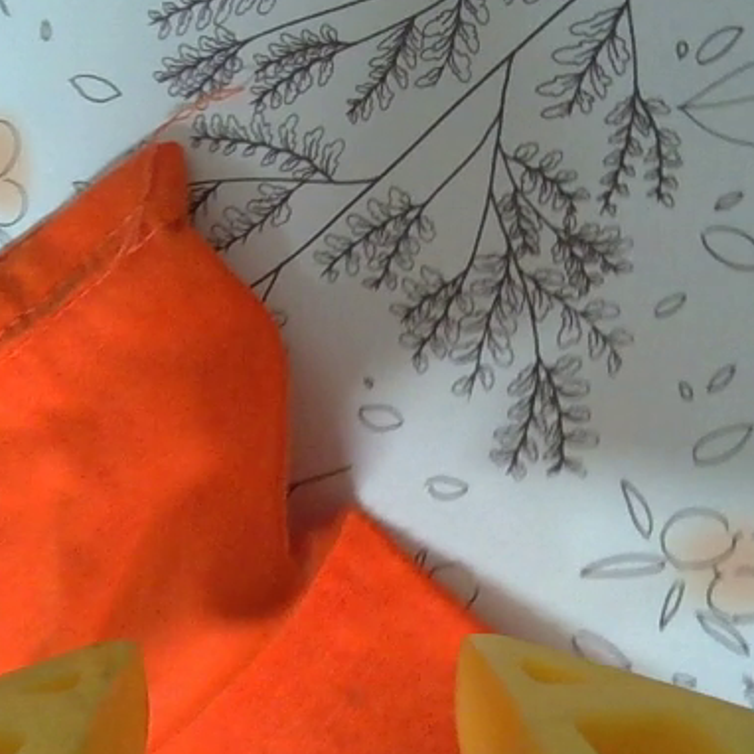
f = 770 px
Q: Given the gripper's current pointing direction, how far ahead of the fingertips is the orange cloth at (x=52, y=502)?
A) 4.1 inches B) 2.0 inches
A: B) 2.0 inches
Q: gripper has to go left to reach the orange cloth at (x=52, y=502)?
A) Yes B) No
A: A) Yes
